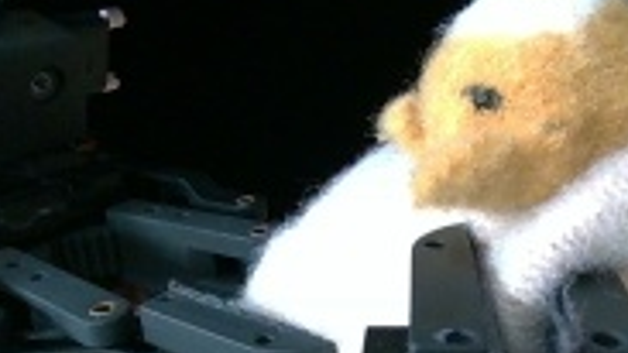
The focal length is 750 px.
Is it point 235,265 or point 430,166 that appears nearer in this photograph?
point 430,166

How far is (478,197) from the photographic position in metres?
0.096

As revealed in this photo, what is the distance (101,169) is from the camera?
0.713ft

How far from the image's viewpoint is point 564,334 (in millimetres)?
78

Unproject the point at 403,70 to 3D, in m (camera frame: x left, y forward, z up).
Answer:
(-0.119, 0.975, 0.137)

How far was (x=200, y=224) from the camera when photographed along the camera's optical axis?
0.192 meters

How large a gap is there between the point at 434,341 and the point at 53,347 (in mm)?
95

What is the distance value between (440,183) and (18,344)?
93 mm

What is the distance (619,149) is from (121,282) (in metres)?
0.154

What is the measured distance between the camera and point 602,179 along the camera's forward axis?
90mm

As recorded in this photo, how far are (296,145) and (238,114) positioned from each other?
0.086 meters

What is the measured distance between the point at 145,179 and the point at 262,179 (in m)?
0.791

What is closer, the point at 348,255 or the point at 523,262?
the point at 523,262

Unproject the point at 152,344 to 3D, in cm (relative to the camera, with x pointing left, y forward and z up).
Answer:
(3.0, 14.7, -3.3)

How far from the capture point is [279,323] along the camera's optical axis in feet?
0.437

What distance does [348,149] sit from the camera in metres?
1.010

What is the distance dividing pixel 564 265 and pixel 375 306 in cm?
3.4

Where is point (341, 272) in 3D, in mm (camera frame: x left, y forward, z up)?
(-5, 124, -16)

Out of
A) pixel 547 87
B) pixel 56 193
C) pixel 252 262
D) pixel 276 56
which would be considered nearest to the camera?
pixel 547 87

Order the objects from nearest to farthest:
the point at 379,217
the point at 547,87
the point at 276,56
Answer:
the point at 547,87 < the point at 379,217 < the point at 276,56

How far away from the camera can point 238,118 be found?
0.961m

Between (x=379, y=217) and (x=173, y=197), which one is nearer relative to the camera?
(x=379, y=217)

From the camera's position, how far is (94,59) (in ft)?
0.702
